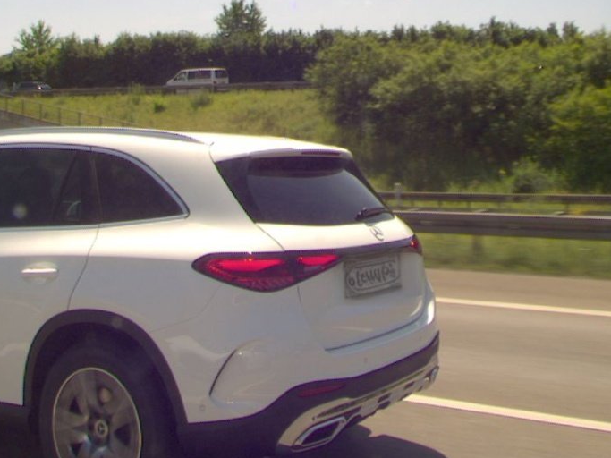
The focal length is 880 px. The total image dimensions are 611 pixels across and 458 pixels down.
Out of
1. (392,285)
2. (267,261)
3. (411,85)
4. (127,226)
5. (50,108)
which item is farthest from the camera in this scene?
(50,108)

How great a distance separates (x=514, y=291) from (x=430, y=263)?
38cm

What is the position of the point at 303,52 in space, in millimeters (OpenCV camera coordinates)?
(-145, -13155, 67043)

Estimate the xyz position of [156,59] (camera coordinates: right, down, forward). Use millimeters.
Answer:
(-12919, -14079, 74752)

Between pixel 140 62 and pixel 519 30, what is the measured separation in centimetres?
3288

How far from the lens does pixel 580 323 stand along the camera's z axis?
8.49 meters

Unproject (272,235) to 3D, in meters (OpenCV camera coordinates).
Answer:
(-0.13, 0.02, 3.40)

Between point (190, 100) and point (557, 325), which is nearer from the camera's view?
point (557, 325)

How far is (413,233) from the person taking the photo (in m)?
3.25

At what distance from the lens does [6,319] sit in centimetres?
401

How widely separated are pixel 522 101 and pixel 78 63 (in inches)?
1888

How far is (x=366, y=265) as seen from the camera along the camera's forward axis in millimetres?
3173

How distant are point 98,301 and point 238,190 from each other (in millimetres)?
789

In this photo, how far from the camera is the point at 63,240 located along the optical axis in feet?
13.7

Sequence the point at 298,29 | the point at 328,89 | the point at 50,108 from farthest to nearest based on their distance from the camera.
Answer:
the point at 298,29
the point at 50,108
the point at 328,89

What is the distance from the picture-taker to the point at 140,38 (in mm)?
74708

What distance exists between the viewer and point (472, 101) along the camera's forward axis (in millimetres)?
38293

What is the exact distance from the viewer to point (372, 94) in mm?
40054

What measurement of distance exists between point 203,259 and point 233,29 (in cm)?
7074

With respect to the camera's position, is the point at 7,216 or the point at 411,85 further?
the point at 411,85

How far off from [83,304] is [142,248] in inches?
14.0

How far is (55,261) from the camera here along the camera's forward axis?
393cm
